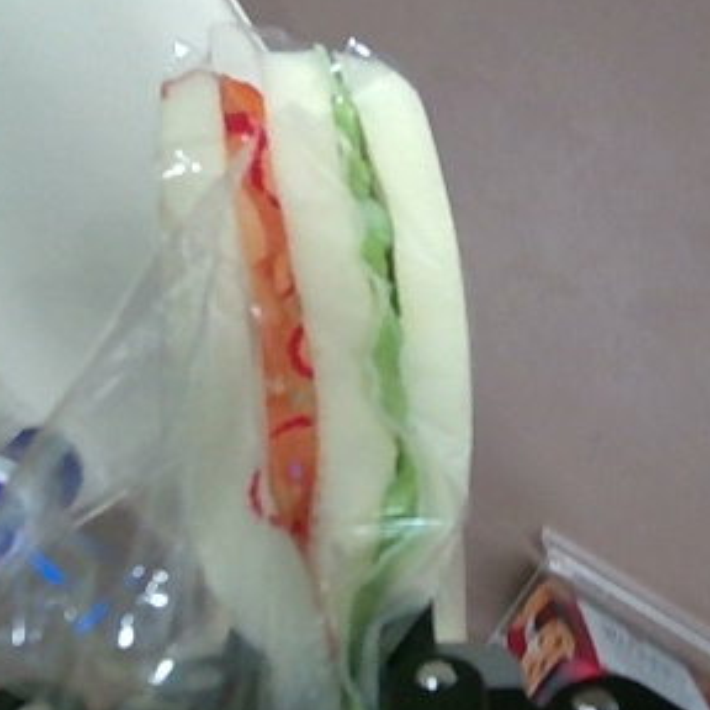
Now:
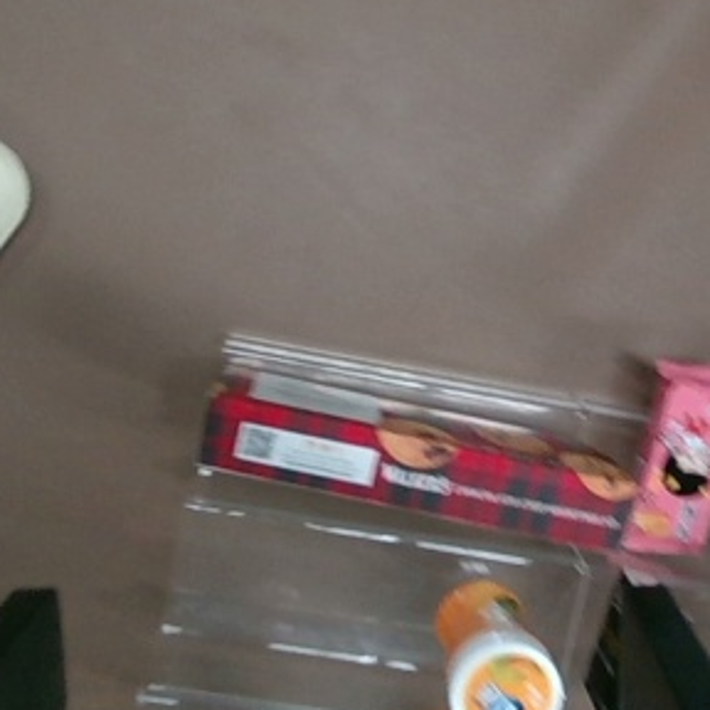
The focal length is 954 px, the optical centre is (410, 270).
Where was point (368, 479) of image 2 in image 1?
out of view
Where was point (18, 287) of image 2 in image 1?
hidden
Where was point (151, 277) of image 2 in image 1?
[487, 441]
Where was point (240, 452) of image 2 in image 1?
out of view
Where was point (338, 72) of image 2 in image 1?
out of view
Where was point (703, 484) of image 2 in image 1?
out of view
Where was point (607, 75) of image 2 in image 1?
out of view
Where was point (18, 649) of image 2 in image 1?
on the gripper
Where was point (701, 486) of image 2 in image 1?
out of view
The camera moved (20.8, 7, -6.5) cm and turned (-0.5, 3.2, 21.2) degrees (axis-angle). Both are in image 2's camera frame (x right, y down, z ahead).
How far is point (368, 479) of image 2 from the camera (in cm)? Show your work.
In image 1: out of view, so can't triangulate
Estimated depth: about 50.5 cm
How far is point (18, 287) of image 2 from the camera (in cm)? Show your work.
In image 1: hidden, so can't triangulate
Estimated depth: about 59.1 cm
